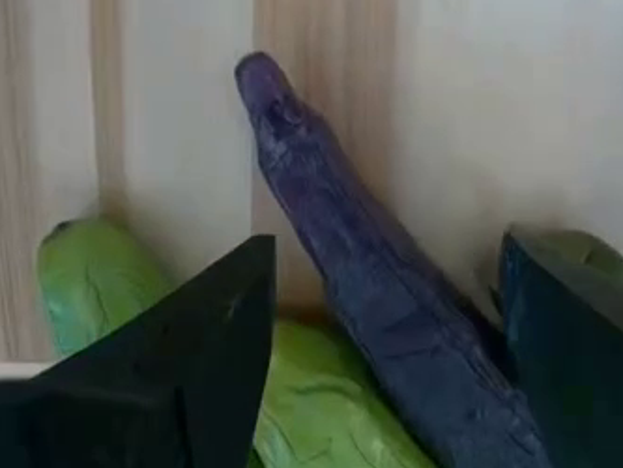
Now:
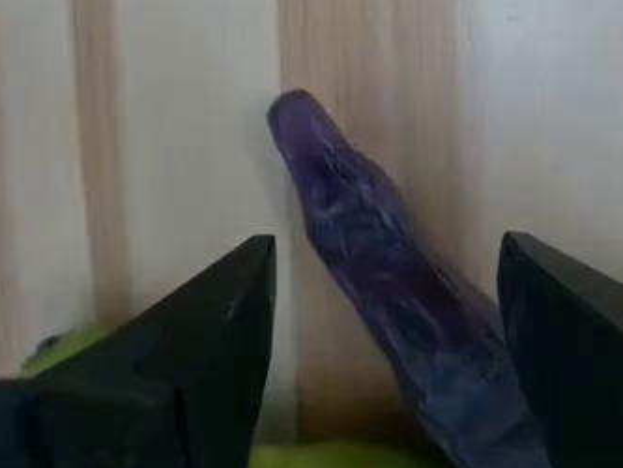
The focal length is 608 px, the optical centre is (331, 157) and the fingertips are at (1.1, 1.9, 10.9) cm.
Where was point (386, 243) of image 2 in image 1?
[319, 173]
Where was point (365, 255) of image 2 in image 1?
[301, 180]
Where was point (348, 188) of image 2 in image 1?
[291, 132]
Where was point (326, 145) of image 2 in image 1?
[277, 98]
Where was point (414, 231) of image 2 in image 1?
[343, 167]
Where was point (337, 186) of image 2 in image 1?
[283, 129]
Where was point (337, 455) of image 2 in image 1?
[282, 335]
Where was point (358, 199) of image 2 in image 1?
[298, 141]
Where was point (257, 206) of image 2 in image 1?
[226, 134]
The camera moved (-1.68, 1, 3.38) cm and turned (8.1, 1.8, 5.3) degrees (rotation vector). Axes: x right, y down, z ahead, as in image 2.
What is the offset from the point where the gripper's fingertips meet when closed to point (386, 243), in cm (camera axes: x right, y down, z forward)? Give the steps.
Match in image 1: (319, 173)
Lens distortion: small
Without the rotation = (319, 173) rotated by (-8.1, -1.8, -5.3) degrees = (305, 262)
Shift in x = 305 - 386 = -81 px
Pixels from centre = 305 - 331 = -26 px
Depth = (focal length * move right - pixels from centre * move ahead) / shift = (608 * (-1.68) - (-26) * 3.38) / (-81) = (-1021.44 - (-87.88)) / (-81) = -933.56 / (-81) = 11.5 cm
Right of the camera = (x - centre x) * depth / focal length = (386 - 331) * 11.5 / 608 = 1.0 cm
Down from the camera = (y - centre y) * depth / focal length = (243 - 157) * 11.5 / 608 = 1.6 cm
From the fingertips = (right, down, depth) - fingertips = (1.0, 1.6, 11.5) - (1.1, 1.9, 10.9) = (-0.1, -0.3, 0.6) cm
Between the fingers? maybe
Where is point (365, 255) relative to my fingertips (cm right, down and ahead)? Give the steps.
Match in image 1: (301, 180)
Lens distortion: small
Without the rotation = (301, 180) rotated by (-8.1, -1.8, -5.3) degrees = (288, 271)
Shift in x = 288 - 365 = -77 px
Pixels from centre = 288 - 331 = -43 px
Depth = (focal length * move right - pixels from centre * move ahead) / shift = (608 * (-1.68) - (-43) * 3.38) / (-77) = (-1021.44 - (-145.34)) / (-77) = -876.1 / (-77) = 11.4 cm
Right of the camera = (x - centre x) * depth / focal length = (365 - 331) * 11.4 / 608 = 0.6 cm
Down from the camera = (y - centre y) * depth / focal length = (255 - 157) * 11.4 / 608 = 1.8 cm
From the fingertips = (right, down, depth) - fingertips = (0.6, 1.8, 11.4) - (1.1, 1.9, 10.9) = (-0.5, -0.1, 0.5) cm
Between the fingers? yes
